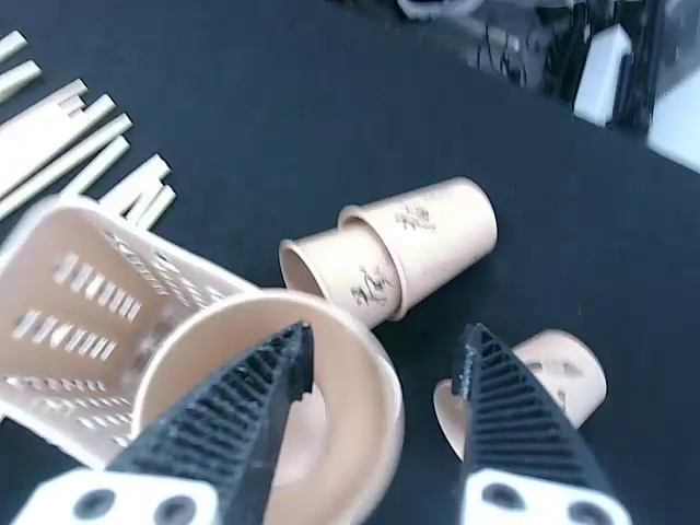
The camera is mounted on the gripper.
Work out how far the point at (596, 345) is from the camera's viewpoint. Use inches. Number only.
13.7
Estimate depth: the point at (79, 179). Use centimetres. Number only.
33.2
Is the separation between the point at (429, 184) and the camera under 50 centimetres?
yes
